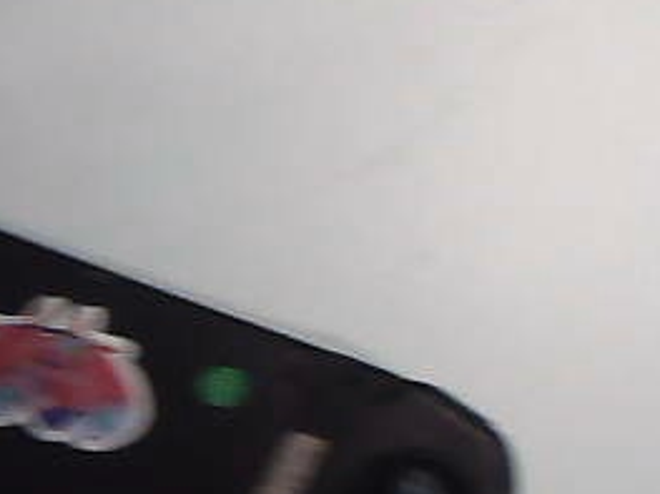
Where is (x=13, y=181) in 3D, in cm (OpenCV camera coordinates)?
(-8.4, -1.8, 32.3)

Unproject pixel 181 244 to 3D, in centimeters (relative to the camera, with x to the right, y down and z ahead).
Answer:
(-3.9, -0.1, 31.0)

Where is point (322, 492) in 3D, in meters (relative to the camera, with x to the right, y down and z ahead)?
(-0.001, 0.052, 0.244)

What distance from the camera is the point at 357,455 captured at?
0.816 ft

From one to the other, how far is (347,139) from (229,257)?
0.046 m

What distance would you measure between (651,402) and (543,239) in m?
0.052

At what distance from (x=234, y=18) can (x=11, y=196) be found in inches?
3.16

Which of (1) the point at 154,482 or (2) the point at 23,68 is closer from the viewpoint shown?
(1) the point at 154,482

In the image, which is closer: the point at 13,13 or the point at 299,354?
the point at 299,354

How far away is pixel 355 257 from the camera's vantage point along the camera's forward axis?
304 millimetres

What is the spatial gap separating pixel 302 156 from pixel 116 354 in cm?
8.1

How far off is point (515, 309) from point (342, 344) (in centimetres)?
4.5

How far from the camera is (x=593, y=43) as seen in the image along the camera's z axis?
0.325m

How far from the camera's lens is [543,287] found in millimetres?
294

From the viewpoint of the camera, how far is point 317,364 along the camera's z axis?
0.870 ft

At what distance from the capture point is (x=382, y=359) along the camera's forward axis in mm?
290

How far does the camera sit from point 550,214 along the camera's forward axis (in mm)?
303

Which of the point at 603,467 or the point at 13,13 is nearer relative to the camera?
the point at 603,467

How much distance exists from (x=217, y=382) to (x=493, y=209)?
90 mm

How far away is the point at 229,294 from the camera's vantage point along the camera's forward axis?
0.302m

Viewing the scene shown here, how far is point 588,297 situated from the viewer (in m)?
0.292
